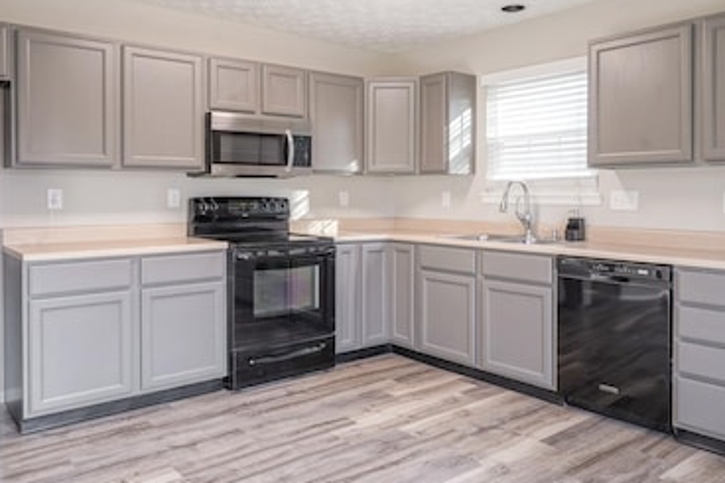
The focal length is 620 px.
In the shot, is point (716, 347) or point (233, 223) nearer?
point (716, 347)

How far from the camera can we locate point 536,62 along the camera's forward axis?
14.2 feet

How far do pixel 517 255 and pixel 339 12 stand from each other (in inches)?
79.6

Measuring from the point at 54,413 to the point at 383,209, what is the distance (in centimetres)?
307

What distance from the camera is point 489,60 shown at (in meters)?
4.68

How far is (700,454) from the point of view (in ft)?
9.79

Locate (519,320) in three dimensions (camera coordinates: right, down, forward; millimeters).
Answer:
(954, 474, 3785)

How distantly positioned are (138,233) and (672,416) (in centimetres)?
332

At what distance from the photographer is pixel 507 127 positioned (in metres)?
4.60

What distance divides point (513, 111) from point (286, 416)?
2706 millimetres

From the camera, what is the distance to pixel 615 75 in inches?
139

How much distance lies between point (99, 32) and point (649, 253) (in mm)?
3527

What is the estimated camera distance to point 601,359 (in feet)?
11.1

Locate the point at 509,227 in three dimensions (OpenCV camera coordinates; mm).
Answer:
(1076, -107, 4534)

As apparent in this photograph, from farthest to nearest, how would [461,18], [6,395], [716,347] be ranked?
[461,18], [6,395], [716,347]

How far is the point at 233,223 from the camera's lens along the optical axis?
4401mm

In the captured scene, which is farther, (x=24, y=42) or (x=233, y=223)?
(x=233, y=223)

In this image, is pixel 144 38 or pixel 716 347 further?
pixel 144 38

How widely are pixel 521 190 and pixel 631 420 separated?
1778 millimetres

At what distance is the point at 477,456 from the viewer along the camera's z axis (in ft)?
9.68

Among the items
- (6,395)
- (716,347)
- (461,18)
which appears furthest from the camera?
(461,18)

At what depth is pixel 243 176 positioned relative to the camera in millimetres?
4200

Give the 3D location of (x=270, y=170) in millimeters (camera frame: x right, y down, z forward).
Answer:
(-630, -494, 4261)
